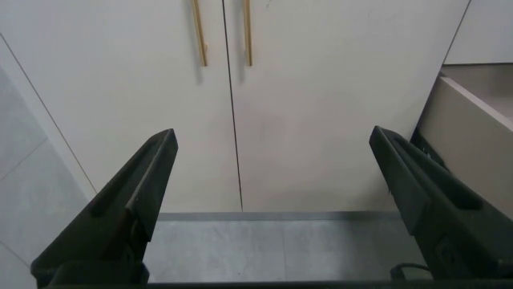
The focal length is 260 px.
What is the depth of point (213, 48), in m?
0.472
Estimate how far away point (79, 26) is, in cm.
44.1
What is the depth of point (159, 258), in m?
0.787
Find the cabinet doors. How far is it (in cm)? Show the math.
Position in the image: (321, 120)
Edge pixels: (234, 105), (423, 105)
Size in pixels = 423 − 234 = 189 px
Physical size ≈ 40.0 cm
Distance from the camera = focal length × physical size / size in pixels = 260 × 40.0 / 189 = 55.0 cm
